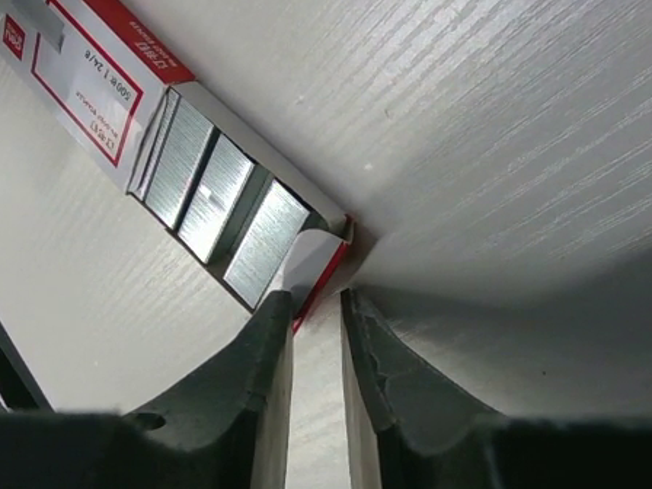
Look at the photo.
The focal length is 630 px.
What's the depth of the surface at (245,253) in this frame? The picture puts the surface at (245,253) at a depth of 15.6 cm.
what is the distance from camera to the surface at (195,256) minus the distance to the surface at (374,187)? The distance from the camera to the surface at (195,256) exceeds that to the surface at (374,187) by 2.9 cm.
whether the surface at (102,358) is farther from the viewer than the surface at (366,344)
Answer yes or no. Yes
